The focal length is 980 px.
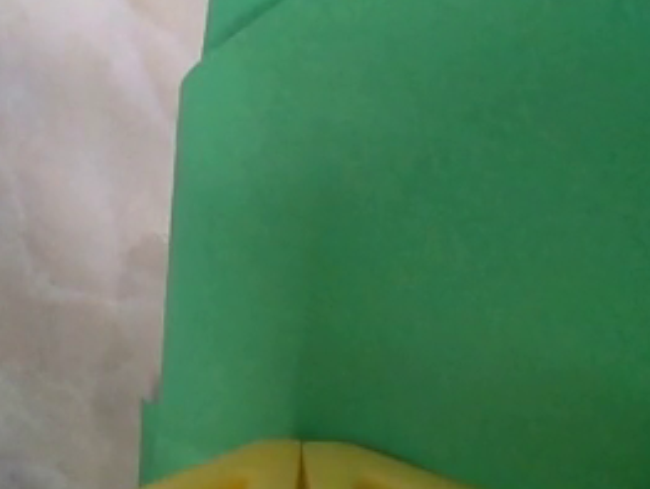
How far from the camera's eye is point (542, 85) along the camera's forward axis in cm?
6.6

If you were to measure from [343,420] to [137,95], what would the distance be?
0.123ft

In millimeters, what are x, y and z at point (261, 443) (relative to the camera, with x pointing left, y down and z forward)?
(6, 18, 92)

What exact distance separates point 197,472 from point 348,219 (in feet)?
0.08

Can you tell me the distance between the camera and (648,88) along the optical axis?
62 mm

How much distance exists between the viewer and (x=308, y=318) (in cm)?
8.8

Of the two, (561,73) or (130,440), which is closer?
(561,73)

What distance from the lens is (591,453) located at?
0.243 feet

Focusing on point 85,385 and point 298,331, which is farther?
point 85,385

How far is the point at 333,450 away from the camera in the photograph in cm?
8.8

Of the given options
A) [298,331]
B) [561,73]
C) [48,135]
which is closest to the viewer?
[561,73]

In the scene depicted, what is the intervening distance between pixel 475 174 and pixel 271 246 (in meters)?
0.02

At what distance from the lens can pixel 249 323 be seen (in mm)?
93

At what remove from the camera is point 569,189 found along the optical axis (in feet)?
0.22

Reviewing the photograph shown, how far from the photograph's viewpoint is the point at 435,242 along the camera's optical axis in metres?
0.08

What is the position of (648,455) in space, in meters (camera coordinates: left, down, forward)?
(-0.023, 0.015, 0.071)

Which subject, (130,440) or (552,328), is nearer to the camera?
(552,328)

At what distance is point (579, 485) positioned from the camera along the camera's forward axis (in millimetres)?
76

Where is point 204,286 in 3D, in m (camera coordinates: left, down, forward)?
(0.012, 0.004, 0.096)

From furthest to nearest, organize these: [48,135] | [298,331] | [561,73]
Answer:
[48,135] → [298,331] → [561,73]

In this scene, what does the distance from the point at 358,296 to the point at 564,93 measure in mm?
26

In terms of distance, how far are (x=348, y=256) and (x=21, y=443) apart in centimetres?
7.6
